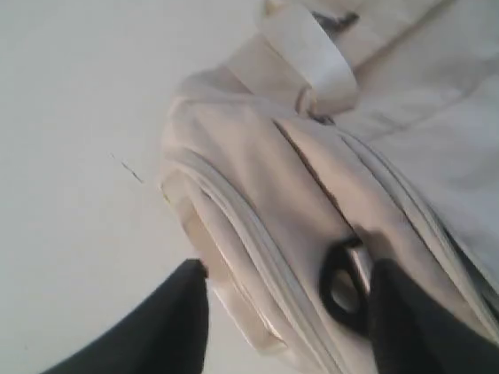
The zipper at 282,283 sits 8.4 centimetres from the gripper's fingertips.
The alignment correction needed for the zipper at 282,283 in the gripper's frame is 0.2 centimetres left and 4.6 centimetres down.
